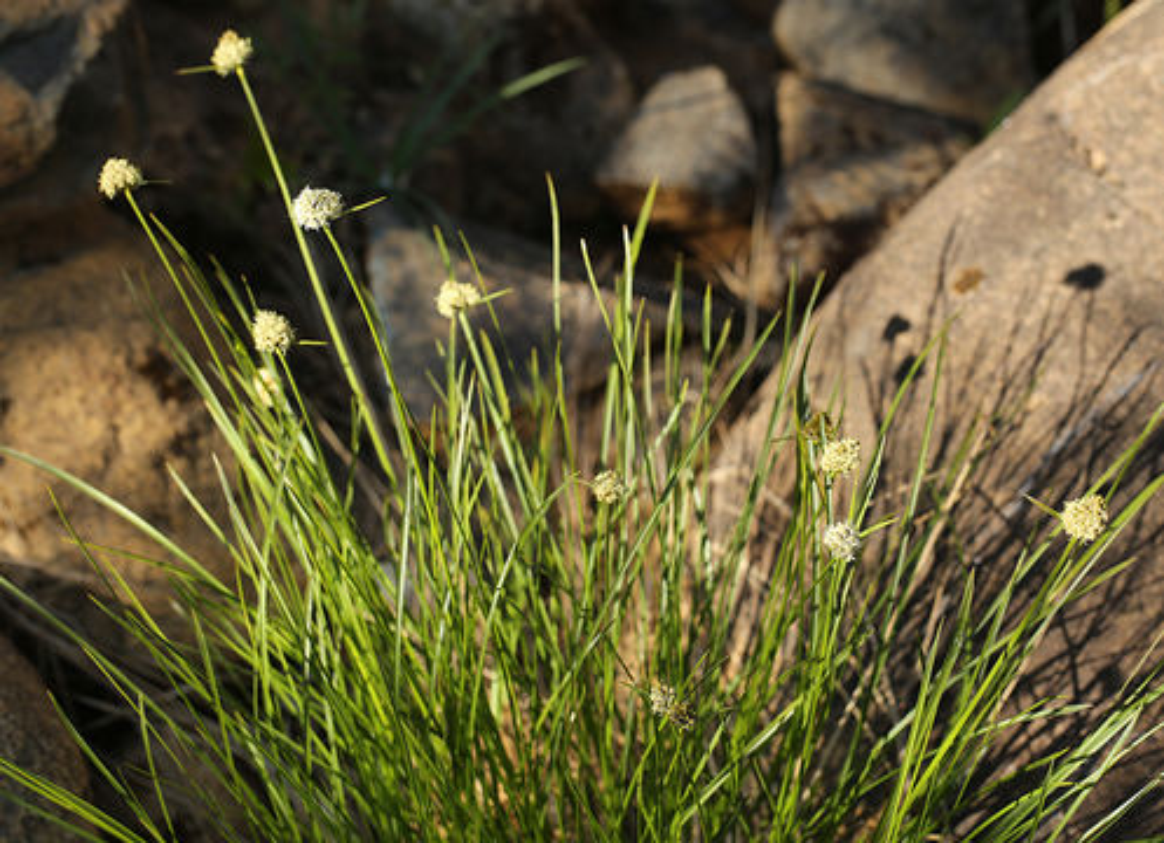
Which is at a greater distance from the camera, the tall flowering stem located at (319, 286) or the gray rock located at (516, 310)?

The gray rock.

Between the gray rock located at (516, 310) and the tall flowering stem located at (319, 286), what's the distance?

Close to 20.2 cm.

